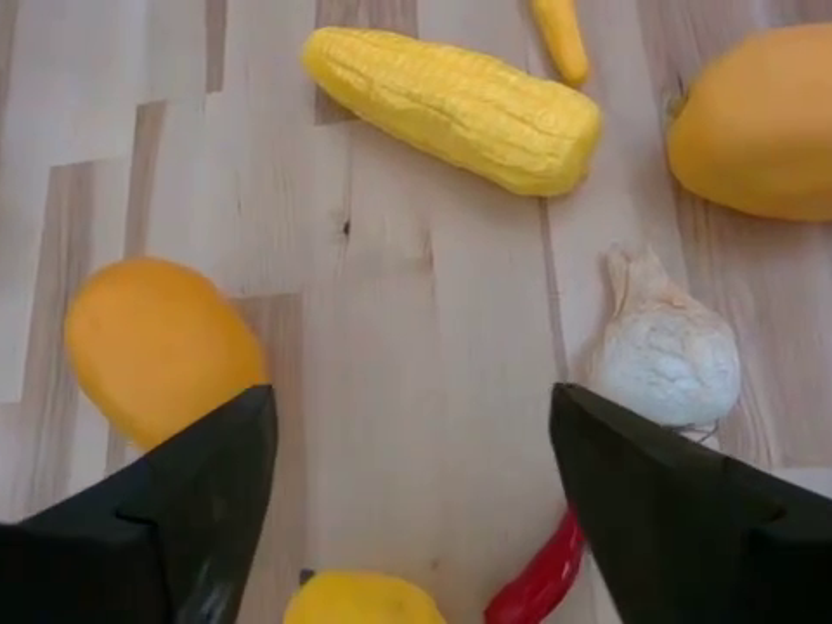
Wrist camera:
- Seen from the camera, is the motion right or left when the hand shifts sideways from where the red chilli at (543, 572) is to where the white garlic at (668, 354) is?
- right
- If the orange fruit at (156, 344) tows the white garlic at (668, 354) behind it, which way is the pair heading in the image, left or right?
- left
- Is the orange fruit at (156, 344)'s pixel column index in the image lower than the yellow corn at (460, 108)'s?
- yes
